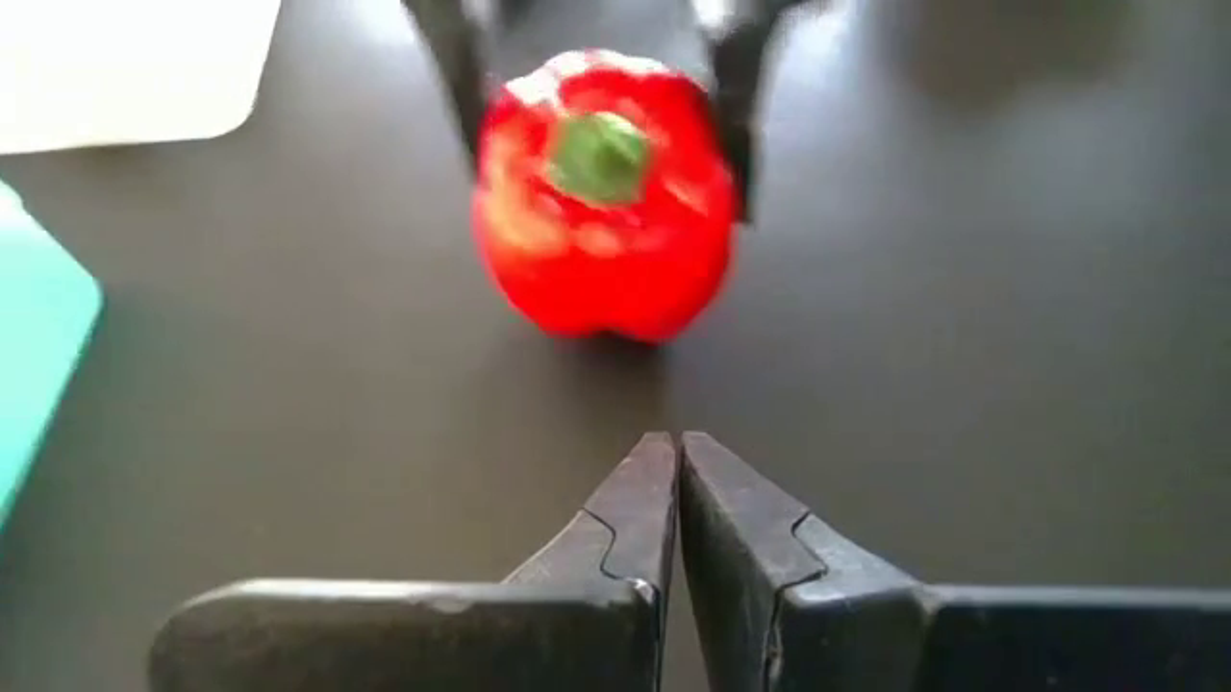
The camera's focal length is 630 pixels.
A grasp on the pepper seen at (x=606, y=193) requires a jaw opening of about 7 centimetres.
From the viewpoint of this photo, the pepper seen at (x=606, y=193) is 17 centimetres away.
